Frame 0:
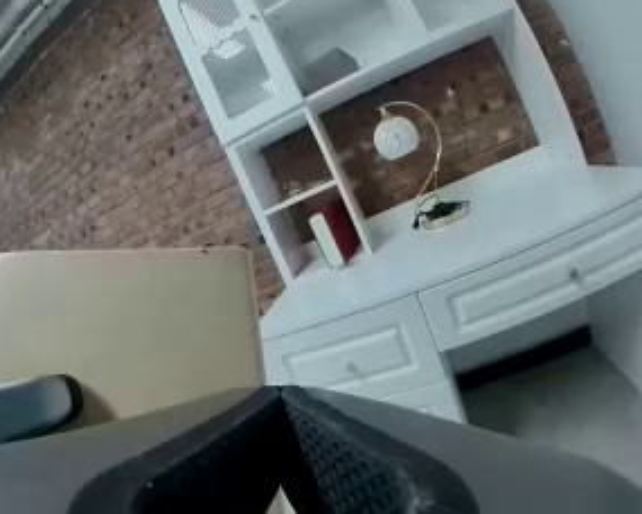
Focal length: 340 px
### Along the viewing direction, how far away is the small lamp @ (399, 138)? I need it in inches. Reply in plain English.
The depth is 37.6 in.

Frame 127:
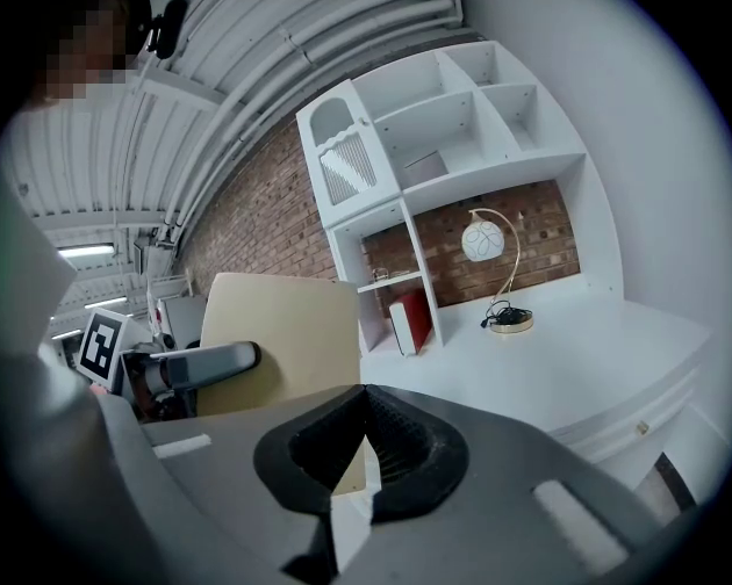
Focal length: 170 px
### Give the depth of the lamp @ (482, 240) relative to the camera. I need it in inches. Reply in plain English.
The camera is 17.7 in from the lamp @ (482, 240).

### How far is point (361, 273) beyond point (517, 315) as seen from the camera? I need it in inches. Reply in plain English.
Something like 11.9 in.

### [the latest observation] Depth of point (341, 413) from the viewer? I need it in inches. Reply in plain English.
3.1 in from the camera.

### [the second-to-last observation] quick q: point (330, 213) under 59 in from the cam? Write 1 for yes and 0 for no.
1

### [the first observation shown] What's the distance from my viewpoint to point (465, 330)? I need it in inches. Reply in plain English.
Estimated at 27.2 in.

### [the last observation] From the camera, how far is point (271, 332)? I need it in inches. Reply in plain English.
5.9 in.

